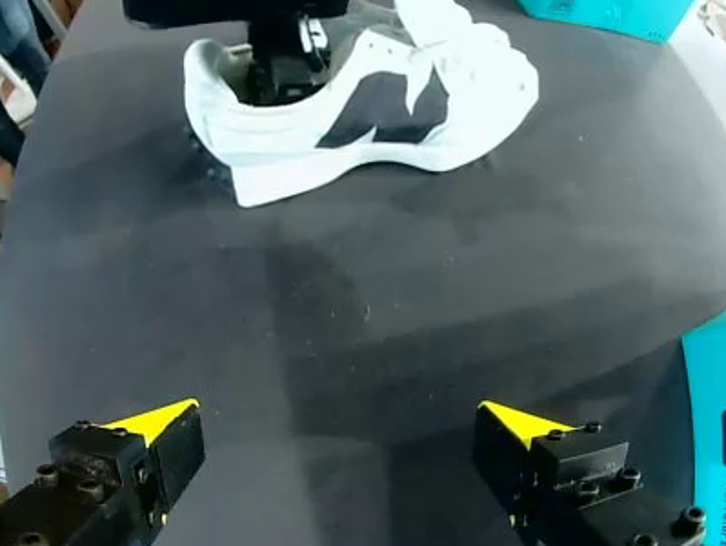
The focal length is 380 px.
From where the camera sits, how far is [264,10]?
0.477 ft

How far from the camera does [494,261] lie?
280 millimetres

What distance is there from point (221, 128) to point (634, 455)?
0.403m

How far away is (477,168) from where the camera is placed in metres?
0.303

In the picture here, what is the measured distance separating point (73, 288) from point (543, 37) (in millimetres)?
569

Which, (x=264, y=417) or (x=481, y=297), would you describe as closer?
(x=264, y=417)

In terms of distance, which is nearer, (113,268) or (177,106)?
(113,268)

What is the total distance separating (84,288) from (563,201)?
0.416 metres

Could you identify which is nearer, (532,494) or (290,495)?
(532,494)

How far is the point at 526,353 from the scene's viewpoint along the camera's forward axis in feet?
0.855

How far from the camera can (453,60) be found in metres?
0.234

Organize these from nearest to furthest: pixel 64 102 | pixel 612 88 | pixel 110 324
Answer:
pixel 110 324
pixel 64 102
pixel 612 88

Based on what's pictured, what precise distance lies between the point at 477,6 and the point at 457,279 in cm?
35.8

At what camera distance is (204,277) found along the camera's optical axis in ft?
0.873

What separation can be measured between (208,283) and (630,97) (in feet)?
1.661

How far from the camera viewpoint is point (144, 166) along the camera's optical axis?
11.50 inches

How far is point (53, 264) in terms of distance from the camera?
26.2 centimetres

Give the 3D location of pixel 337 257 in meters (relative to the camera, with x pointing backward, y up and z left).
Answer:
(-0.275, 0.011, 0.018)

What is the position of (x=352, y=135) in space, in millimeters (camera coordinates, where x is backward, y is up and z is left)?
(-247, 93, 7)

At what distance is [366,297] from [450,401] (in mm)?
94

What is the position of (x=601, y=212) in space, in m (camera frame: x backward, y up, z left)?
(-0.298, 0.055, -0.219)

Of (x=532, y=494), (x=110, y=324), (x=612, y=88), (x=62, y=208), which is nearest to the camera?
(x=532, y=494)

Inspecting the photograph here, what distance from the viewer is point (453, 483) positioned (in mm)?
232
